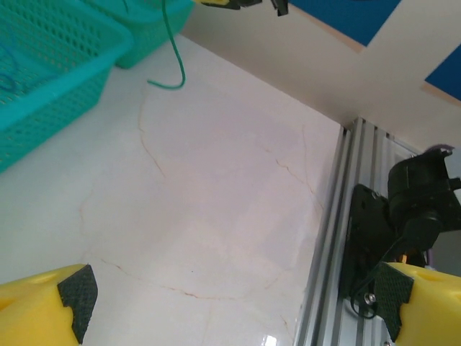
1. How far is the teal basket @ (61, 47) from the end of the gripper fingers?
0.409 m
